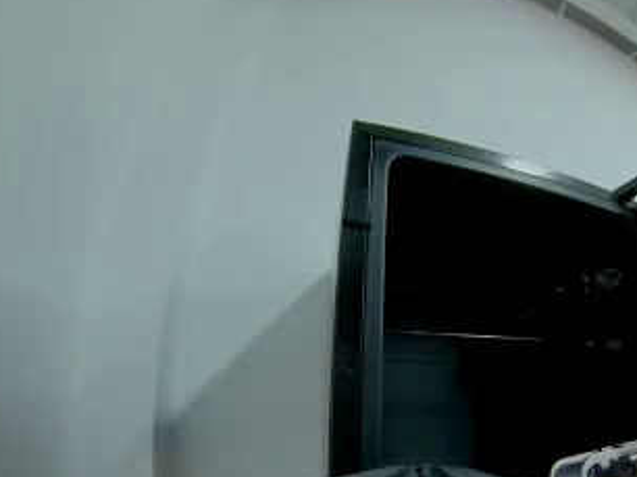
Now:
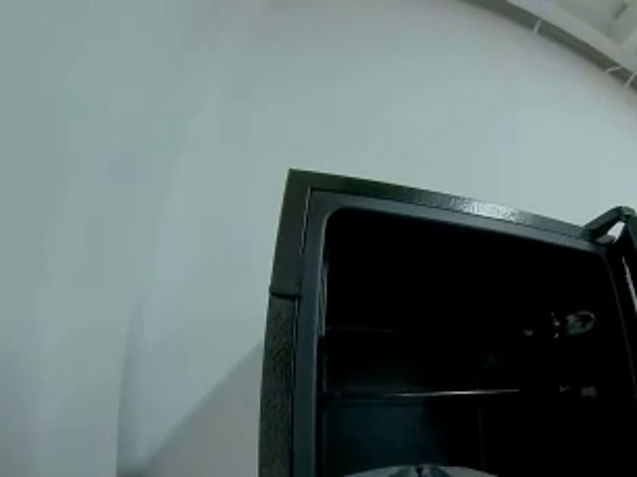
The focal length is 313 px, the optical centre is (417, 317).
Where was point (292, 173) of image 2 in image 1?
[356, 124]
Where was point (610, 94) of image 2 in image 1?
[635, 79]
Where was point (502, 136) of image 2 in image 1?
[530, 115]
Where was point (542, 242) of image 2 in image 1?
[576, 201]
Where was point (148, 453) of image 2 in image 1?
[184, 406]
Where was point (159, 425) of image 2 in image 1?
[195, 379]
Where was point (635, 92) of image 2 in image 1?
out of view
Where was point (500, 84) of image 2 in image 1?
[528, 64]
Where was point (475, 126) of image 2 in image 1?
[504, 103]
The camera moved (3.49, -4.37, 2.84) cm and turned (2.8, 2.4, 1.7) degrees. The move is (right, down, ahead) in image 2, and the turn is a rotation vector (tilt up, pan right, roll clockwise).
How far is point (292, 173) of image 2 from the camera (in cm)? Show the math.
Match in image 1: (356, 124)
Lens distortion: too large to triangulate
Estimated depth: about 26.0 cm
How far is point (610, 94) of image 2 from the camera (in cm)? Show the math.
Match in image 1: (635, 79)
Lens distortion: too large to triangulate
Estimated depth: about 118.4 cm
